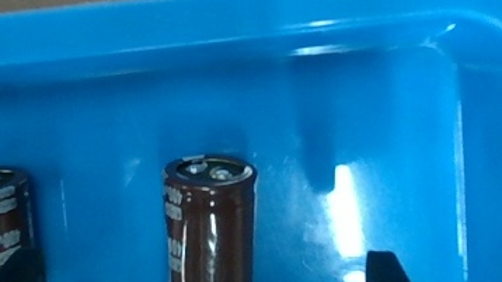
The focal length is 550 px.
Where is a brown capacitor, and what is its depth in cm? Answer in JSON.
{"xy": [209, 263], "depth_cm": 16.1}
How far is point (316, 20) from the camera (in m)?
0.148
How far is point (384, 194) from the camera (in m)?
0.188
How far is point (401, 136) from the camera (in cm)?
18.4
